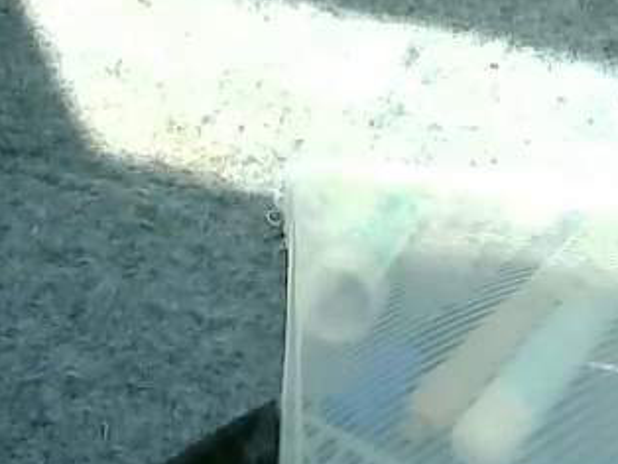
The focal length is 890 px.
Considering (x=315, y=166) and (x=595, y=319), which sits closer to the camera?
(x=595, y=319)

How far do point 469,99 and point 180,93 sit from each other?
9.2 cm

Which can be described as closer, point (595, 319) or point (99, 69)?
point (595, 319)

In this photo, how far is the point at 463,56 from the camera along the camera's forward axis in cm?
28.9

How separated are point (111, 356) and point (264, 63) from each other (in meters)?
0.10

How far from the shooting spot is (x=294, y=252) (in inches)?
10.59

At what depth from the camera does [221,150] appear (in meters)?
0.28

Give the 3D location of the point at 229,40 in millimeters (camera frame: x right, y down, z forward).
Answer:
(-26, -62, 292)

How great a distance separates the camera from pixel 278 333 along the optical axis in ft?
0.89

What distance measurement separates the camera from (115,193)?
283mm

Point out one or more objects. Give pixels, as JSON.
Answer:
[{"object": "pouch", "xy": [609, 415]}]

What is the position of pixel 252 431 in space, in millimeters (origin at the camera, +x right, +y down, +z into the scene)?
(-8, 30, 132)

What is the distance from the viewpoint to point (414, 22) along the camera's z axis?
292 millimetres

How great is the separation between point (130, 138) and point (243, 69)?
0.04m

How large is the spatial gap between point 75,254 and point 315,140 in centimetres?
8.4

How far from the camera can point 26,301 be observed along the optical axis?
10.90 inches

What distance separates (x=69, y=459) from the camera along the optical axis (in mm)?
267
